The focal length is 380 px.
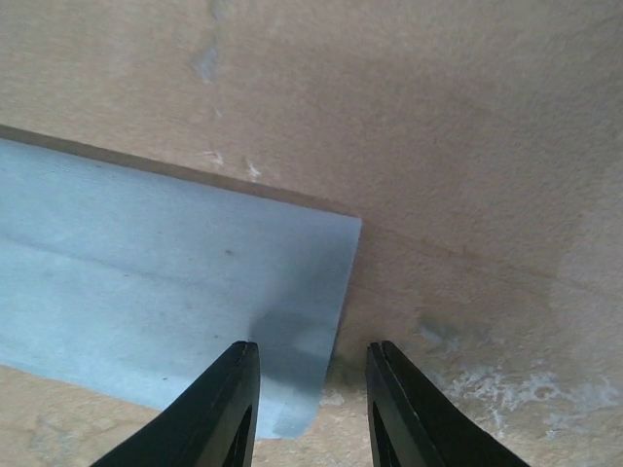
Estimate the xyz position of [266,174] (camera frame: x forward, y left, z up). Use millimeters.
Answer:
(85, 10, 13)

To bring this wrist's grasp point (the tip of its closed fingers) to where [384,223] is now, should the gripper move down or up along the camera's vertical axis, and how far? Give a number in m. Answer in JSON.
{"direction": "up", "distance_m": 0.035}

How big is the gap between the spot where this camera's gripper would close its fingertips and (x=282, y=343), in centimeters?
0.9

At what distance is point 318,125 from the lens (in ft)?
0.264

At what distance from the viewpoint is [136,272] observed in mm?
97

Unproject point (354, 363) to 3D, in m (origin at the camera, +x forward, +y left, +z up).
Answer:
(0.097, -0.011, -0.034)

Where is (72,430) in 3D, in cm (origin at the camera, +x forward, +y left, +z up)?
(12.0, 7.6, -6.3)

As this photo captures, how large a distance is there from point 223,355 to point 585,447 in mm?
93

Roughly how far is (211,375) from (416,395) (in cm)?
3.9

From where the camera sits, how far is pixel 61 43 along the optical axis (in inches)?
3.26

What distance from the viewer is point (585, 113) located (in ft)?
0.238

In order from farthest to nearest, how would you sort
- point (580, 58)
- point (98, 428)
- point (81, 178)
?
point (98, 428) > point (81, 178) > point (580, 58)

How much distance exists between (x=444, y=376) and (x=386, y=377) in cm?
2.5

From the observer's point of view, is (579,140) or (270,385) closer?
(579,140)

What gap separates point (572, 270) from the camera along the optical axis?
82 millimetres

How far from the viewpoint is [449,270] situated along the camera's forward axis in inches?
3.39

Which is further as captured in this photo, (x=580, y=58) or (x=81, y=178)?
(x=81, y=178)

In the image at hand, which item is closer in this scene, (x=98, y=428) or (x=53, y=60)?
(x=53, y=60)

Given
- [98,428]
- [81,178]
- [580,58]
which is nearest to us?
[580,58]

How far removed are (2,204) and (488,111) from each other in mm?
117

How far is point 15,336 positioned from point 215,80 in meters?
0.096

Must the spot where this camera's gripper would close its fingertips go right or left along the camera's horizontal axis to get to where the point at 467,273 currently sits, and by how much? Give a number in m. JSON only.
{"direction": "right", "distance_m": 0.035}

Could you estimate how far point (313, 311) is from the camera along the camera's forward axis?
0.094 metres

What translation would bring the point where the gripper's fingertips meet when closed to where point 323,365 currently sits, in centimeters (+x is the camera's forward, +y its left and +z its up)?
(0.3, -0.2, -0.1)

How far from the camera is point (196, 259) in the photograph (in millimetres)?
93

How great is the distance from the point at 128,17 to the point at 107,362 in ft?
0.293

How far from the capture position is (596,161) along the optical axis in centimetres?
7.5
